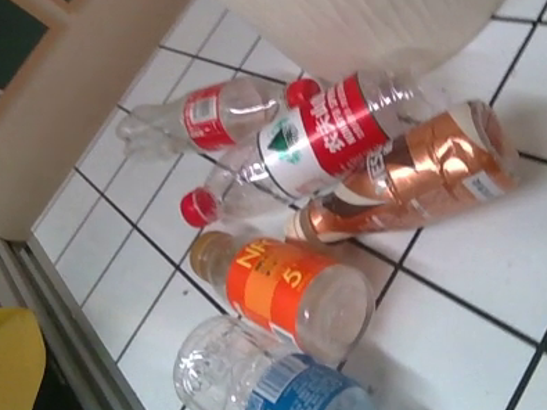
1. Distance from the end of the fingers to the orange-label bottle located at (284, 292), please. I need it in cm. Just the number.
23.9
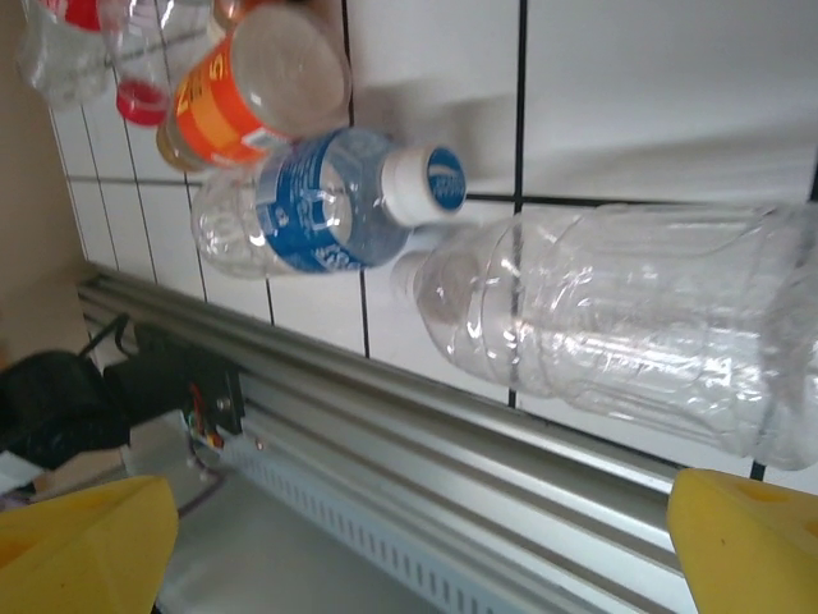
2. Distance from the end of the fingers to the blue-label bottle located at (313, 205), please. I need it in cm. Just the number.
14.3
